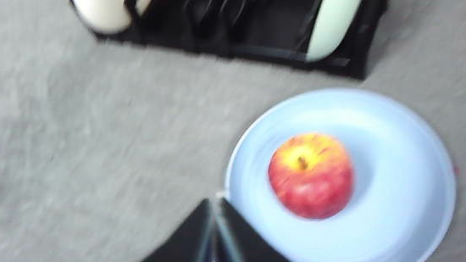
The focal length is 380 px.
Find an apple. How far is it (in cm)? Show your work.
Location: (311, 174)
Edges: (310, 133), (310, 218)
Size in pixels = 218 - 133 = 85 px
True size ≈ 7.3 cm
Depth = focal length * true size / size in pixels = 380 * 7.3 / 85 = 32.6 cm
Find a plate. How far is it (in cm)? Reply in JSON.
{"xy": [404, 212], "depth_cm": 34.2}
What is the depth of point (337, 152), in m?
0.32
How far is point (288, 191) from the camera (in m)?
0.32
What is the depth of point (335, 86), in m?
0.43
